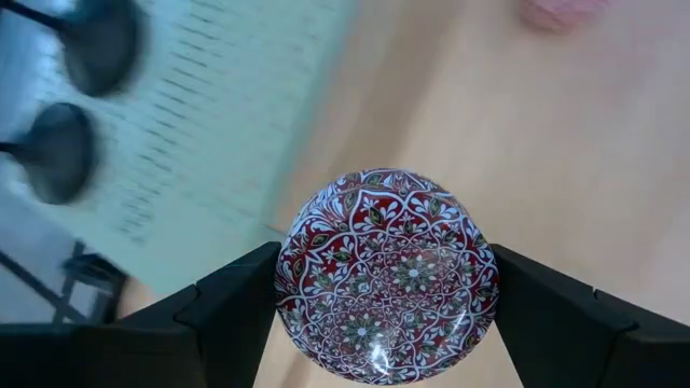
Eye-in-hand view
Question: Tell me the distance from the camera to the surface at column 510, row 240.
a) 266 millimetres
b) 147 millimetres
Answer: a) 266 millimetres

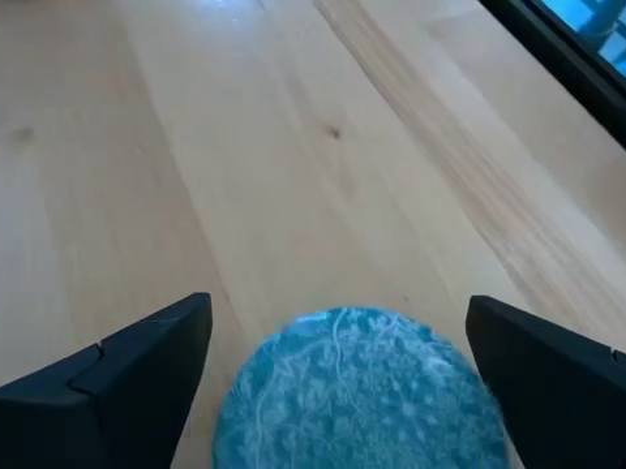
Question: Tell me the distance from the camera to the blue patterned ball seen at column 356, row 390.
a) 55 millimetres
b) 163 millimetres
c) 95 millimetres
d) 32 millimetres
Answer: c) 95 millimetres

